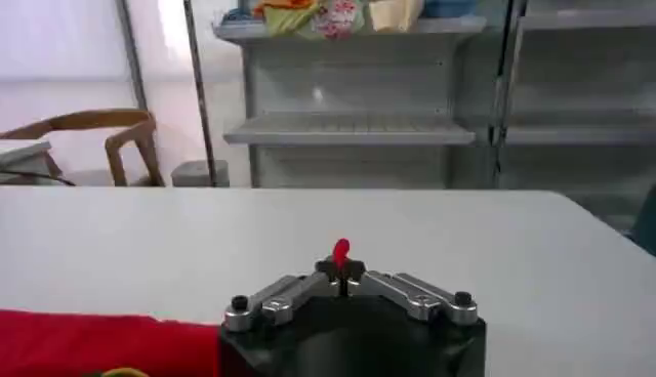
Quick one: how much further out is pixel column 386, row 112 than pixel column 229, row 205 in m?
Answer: 1.008 m
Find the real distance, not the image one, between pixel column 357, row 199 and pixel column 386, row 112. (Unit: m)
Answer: 1.086 m
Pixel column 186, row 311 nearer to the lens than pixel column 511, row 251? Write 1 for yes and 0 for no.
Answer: 1
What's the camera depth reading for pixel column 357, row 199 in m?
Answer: 0.514 m
